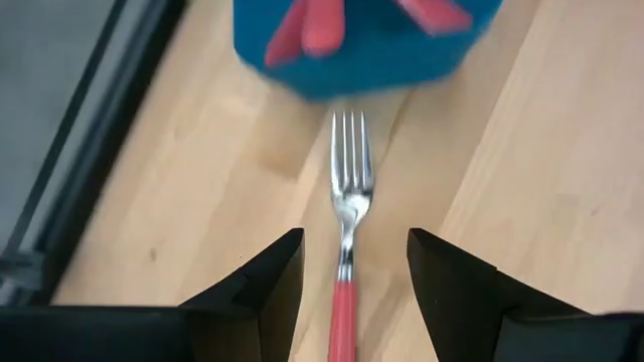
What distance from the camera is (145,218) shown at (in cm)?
24.3

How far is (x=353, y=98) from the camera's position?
216mm

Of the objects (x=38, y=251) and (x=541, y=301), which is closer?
(x=541, y=301)

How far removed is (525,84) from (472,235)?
0.310 feet

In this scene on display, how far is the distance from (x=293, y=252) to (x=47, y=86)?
6.465 ft

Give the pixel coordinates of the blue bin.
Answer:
(351, 50)

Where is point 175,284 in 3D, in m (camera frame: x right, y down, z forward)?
(-0.106, 0.071, 0.230)

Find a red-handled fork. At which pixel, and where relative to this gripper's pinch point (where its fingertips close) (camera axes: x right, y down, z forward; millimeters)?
(350, 201), offset (6, -8, 96)

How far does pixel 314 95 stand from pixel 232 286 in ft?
0.459

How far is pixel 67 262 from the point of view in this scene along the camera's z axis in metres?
0.253

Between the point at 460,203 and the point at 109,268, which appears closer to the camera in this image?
the point at 460,203

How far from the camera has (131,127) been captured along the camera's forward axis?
257 mm

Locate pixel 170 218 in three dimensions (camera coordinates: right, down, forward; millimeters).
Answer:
(-113, 25, 238)

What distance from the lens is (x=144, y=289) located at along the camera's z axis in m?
0.236

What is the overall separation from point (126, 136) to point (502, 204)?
27.4 centimetres

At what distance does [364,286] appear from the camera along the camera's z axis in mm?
200

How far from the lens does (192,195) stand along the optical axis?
0.774 feet

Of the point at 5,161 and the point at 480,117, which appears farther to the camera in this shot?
the point at 5,161

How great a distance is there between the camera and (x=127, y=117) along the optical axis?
25.3 cm
